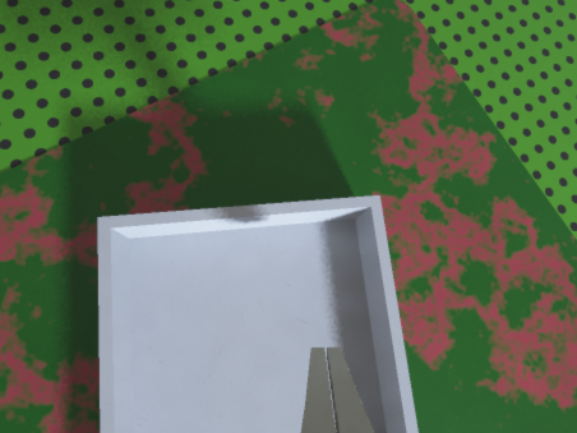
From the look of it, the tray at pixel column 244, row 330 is 16.6 centimeters from the camera.
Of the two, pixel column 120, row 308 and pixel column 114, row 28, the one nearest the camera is pixel column 120, row 308.
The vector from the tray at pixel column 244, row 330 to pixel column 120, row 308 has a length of 5.1 centimeters.
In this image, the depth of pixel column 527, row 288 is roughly 18.9 centimeters.
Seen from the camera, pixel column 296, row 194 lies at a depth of 18.6 centimeters.
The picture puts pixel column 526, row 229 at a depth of 19.6 centimeters.
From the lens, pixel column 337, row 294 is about 17.4 centimeters away.
